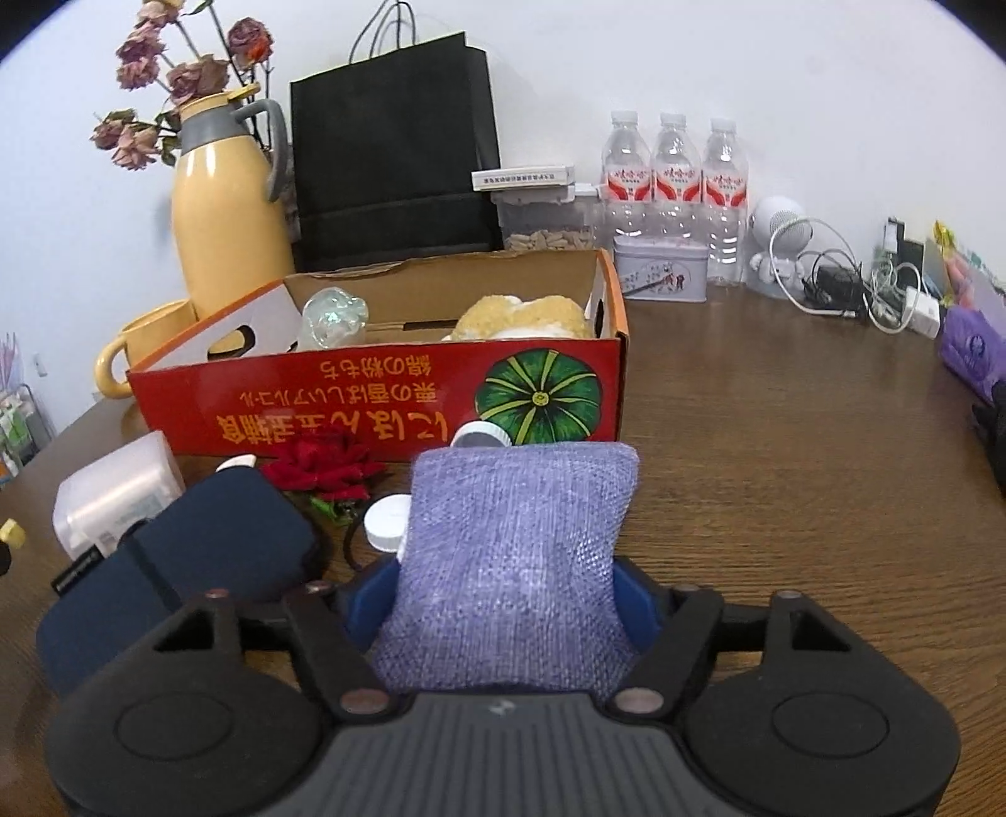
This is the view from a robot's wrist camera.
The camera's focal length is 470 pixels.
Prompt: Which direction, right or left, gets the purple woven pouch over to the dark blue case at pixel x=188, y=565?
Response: left

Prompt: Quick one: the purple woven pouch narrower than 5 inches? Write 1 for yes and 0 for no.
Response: 1

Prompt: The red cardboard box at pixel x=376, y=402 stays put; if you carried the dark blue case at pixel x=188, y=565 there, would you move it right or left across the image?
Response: right

